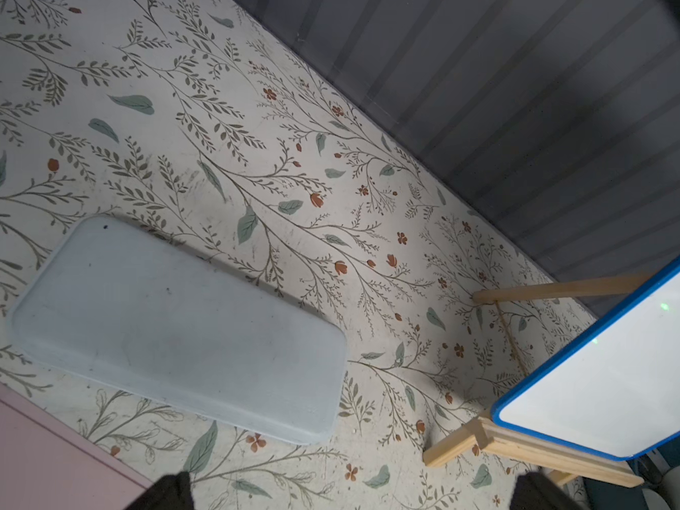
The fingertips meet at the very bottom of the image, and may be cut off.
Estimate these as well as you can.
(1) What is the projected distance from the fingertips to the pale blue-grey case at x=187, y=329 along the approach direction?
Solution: About 12.5 centimeters.
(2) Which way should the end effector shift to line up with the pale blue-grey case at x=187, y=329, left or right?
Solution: I'd say left.
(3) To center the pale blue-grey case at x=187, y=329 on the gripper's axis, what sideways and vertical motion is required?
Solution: Go 10.3 centimeters to the left and 2.9 centimeters down.
